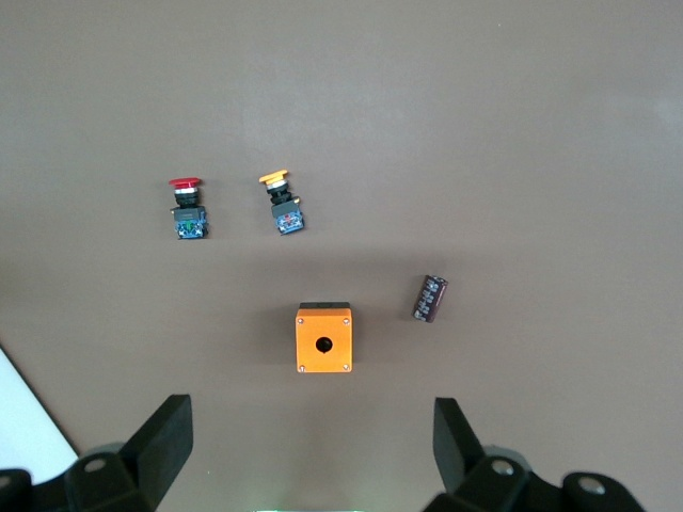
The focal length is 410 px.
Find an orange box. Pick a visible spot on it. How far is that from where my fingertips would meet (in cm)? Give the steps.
Where the fingertips would meet: pixel (316, 407), depth ≈ 16.4 cm
Orange box: pixel (323, 322), depth ≈ 53.2 cm
Ahead = object depth - fingertip depth = 53.2 - 16.4 = 36.8 cm
Right of the fingertips ≈ -1.5 cm
Down from the fingertips ≈ 2.4 cm
Straight-line distance = √(ahead² + right² + down²) = √(36.8² + (-1.5)² + 2.4²) = 36.9 cm
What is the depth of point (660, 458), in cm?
65.3
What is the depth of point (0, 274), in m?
0.571
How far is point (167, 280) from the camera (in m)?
0.578
